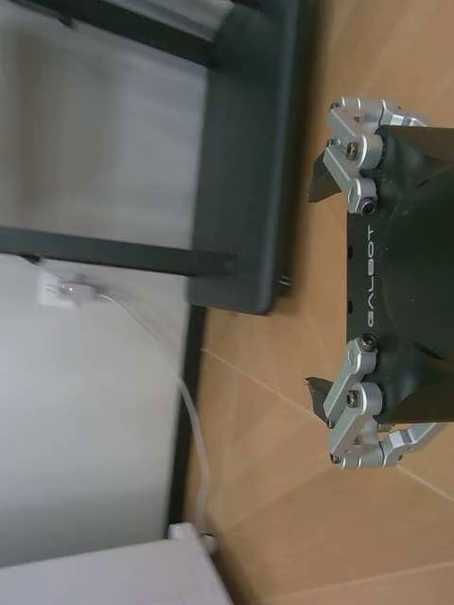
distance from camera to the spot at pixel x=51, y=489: 0.92 m.
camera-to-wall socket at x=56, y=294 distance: 0.87 m.
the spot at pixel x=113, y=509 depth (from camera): 0.99 m.
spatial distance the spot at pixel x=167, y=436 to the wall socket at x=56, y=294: 0.48 m.
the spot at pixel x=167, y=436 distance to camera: 1.03 m.
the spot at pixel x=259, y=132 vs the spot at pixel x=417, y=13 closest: The spot at pixel x=417, y=13.
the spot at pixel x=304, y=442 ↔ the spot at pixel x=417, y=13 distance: 0.61 m.
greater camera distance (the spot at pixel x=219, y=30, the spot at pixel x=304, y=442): The spot at pixel x=219, y=30.
